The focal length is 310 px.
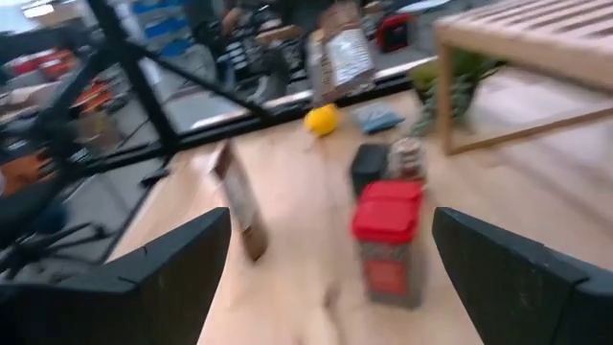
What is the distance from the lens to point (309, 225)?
364mm

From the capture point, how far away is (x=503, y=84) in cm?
55.0

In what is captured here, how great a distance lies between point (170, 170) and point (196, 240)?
0.570m

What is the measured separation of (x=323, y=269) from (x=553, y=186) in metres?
0.254

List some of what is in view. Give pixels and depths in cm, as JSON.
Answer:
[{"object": "red tin", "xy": [389, 235], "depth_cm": 21.3}]

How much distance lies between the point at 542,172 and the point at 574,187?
0.035 meters

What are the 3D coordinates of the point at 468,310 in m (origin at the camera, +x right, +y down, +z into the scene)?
(0.047, 0.040, 0.088)

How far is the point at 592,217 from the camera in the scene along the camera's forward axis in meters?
0.277

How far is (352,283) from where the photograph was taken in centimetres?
28.2

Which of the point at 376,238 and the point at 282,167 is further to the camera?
the point at 282,167

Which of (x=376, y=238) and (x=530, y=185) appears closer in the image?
(x=376, y=238)

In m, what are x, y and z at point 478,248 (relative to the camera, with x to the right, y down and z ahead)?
(0.047, 0.021, 0.083)

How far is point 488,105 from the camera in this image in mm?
497

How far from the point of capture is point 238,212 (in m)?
0.297

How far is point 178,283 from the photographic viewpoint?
0.231 ft

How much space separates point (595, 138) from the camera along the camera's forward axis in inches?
14.41

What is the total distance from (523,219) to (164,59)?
61.4cm

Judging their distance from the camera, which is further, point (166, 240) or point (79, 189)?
point (79, 189)
